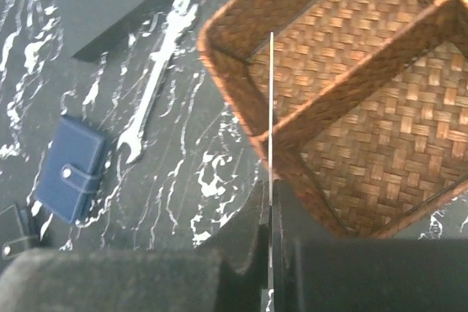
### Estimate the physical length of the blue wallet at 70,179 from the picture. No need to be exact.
11 centimetres

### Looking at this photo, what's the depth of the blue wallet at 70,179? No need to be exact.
39 centimetres

